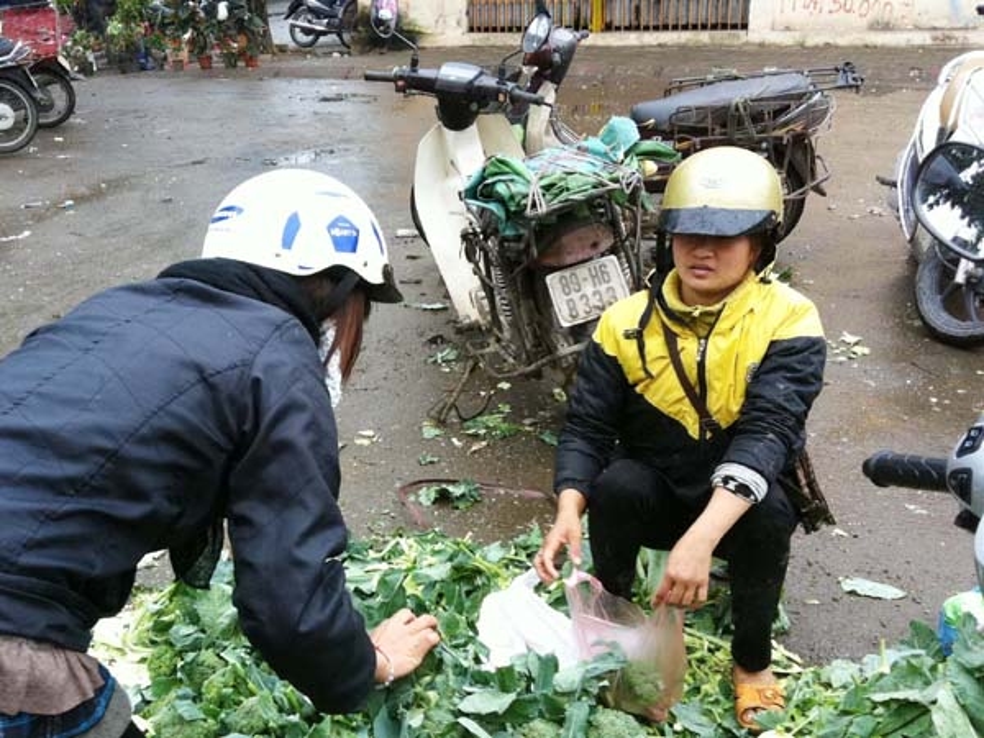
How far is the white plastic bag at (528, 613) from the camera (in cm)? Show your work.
Opposite edges: (476, 623), (572, 623)
Real span ~ 24.2 cm
Span in the image = 572 - 476 = 96 px
Focal length ~ 1040 px
Depth = focal length * real span / span in the image = 1040 * 24.2 / 96 = 262.2 cm
